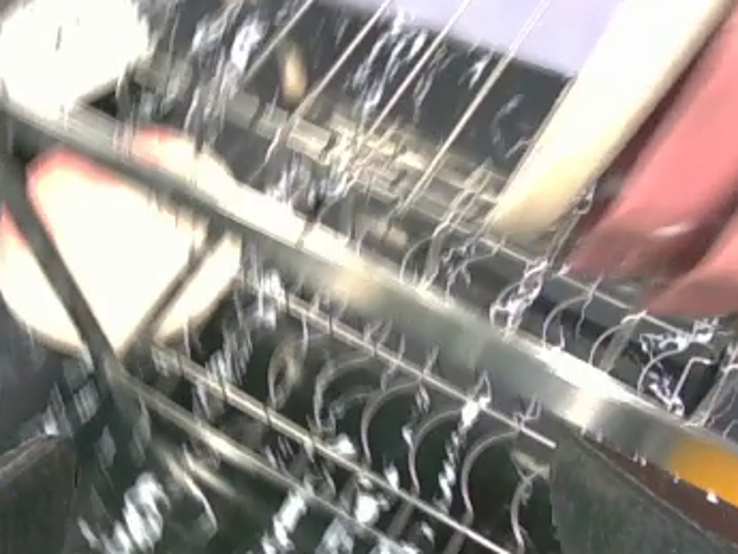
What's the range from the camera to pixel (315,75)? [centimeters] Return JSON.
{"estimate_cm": 79.8}
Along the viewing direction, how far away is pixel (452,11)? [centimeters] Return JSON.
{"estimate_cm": 80.4}
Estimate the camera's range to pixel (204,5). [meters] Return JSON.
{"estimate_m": 0.848}
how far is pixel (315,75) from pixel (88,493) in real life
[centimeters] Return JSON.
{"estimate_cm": 43.0}
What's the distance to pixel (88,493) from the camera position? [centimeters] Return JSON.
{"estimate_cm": 59.3}
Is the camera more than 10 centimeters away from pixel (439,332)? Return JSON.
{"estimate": true}
